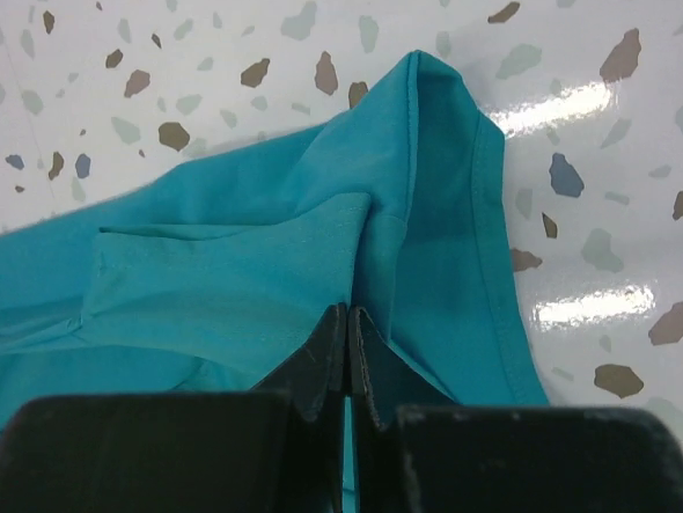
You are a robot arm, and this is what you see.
Question: How far back from the lens is the point at 266,188? Reply in plain English.
Answer: The depth is 239 mm.

Question: Tell me which of the point at 667,242 and the point at 102,256 is more distant from the lens. Reply in plain English.
Answer: The point at 102,256 lies farther out.

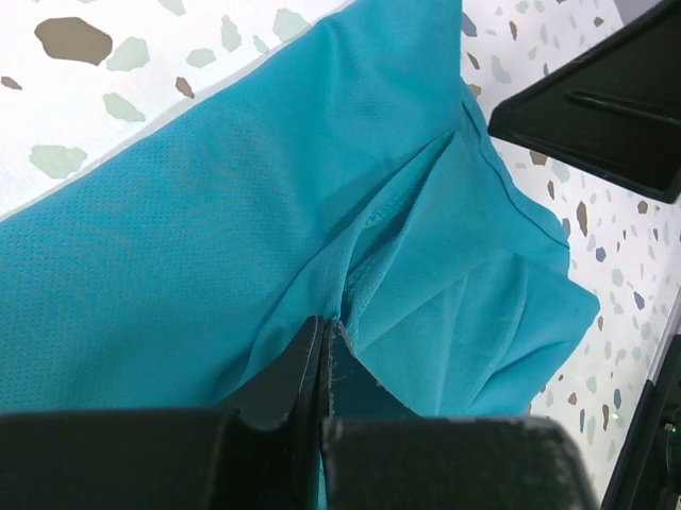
Question: How far back from the lens is the point at 294,463? Reply in plain English.
Answer: The depth is 55 mm.

Question: Tell me which of the point at 634,307 and the point at 644,87 is more distant from the lens. Reply in plain English.
Answer: The point at 634,307 lies farther out.

